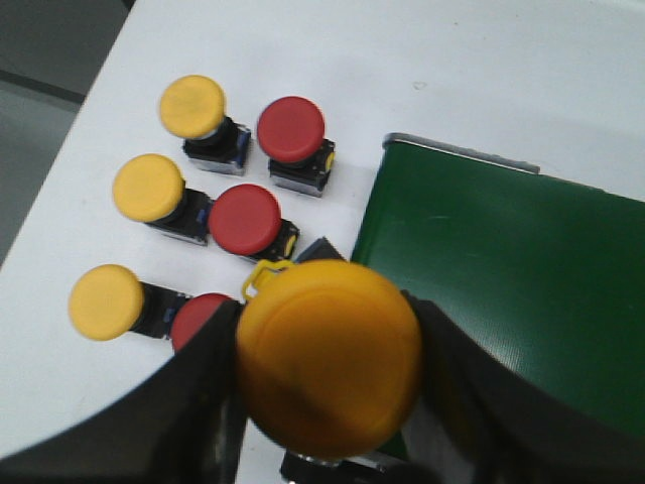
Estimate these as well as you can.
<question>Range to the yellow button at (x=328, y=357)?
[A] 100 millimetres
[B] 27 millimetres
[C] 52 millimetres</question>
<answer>[A] 100 millimetres</answer>
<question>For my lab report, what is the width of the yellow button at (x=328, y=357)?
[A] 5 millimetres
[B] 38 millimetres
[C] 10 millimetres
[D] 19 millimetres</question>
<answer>[B] 38 millimetres</answer>
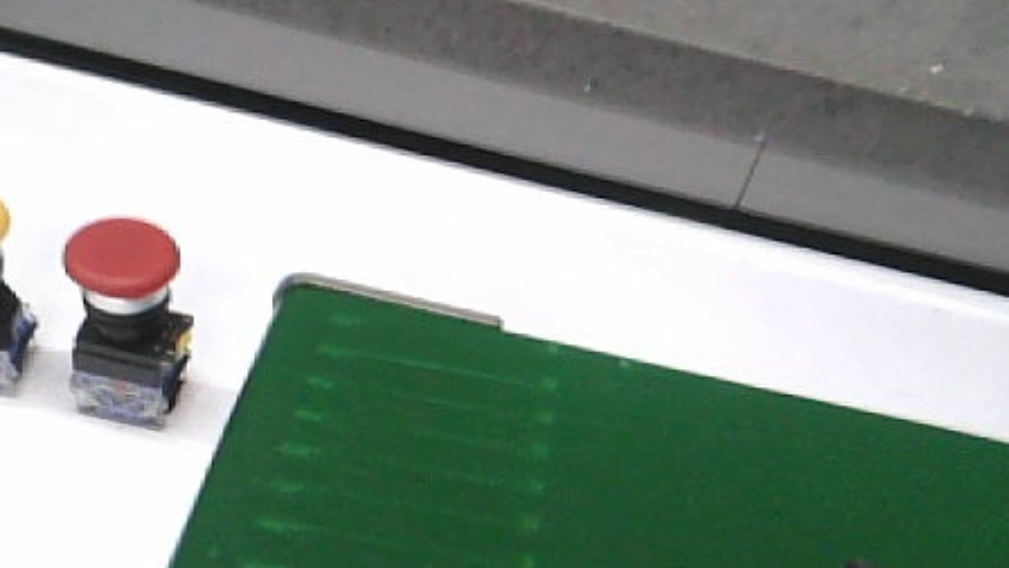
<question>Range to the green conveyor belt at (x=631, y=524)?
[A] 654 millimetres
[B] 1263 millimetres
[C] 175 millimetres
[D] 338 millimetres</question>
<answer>[D] 338 millimetres</answer>
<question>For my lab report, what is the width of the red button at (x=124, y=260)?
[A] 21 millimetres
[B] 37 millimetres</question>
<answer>[B] 37 millimetres</answer>
